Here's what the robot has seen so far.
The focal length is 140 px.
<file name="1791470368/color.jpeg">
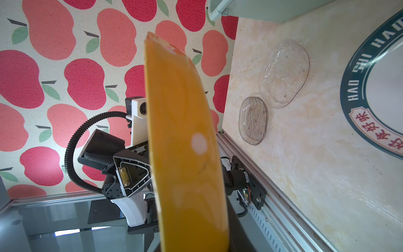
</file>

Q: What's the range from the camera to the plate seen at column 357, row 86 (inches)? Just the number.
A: 8.7
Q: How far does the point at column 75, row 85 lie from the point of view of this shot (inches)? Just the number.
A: 21.6
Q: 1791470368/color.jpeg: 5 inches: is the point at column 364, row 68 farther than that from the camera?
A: yes
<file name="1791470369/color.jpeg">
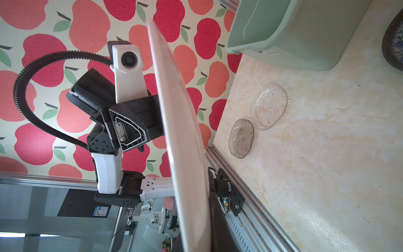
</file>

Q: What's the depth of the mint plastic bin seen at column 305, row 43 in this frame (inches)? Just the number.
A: 10.9
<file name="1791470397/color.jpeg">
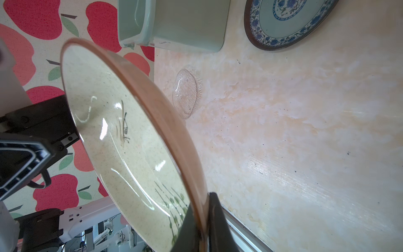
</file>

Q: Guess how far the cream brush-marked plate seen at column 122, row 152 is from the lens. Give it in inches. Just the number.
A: 6.6
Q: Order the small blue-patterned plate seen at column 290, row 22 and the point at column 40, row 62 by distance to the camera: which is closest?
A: small blue-patterned plate seen at column 290, row 22
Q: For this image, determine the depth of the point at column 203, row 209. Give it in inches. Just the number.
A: 2.6
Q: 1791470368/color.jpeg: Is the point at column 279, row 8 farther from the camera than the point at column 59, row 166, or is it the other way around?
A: point at column 59, row 166
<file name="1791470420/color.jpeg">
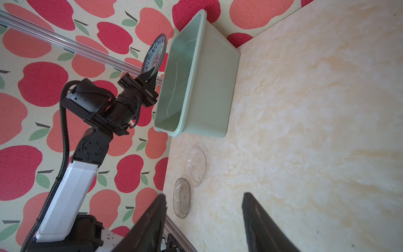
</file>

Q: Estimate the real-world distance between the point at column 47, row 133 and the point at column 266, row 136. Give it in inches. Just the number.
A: 33.7
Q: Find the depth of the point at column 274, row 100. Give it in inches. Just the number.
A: 14.8
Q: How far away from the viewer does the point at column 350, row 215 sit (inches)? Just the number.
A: 9.1
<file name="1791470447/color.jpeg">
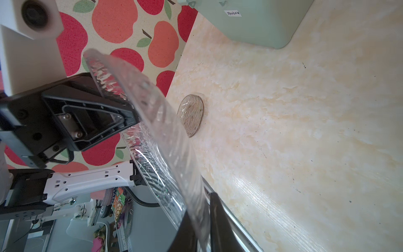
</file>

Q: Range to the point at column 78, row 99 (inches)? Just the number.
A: 5.1
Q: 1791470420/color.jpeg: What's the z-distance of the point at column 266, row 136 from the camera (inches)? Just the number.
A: 14.6
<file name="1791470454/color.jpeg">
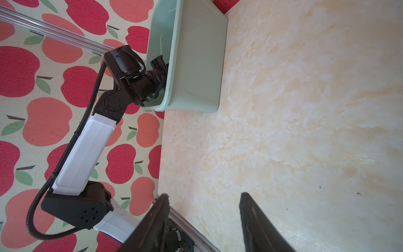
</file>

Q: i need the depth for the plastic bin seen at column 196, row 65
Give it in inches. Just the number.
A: 15.3
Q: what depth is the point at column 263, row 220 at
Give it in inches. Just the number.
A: 2.7
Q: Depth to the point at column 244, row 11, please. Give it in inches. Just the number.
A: 16.7
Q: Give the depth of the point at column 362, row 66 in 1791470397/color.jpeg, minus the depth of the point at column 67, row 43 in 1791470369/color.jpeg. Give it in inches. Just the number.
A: -15.2
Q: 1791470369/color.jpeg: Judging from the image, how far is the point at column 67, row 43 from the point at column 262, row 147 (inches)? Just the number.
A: 32.9
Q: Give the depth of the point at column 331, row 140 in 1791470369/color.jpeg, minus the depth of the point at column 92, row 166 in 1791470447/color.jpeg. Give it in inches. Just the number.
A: -13.8
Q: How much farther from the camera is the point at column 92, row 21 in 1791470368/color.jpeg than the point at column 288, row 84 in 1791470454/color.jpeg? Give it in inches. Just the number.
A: 8.2
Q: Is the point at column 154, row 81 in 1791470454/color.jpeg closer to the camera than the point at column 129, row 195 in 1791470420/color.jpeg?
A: yes
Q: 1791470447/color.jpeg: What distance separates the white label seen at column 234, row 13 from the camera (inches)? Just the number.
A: 10.9
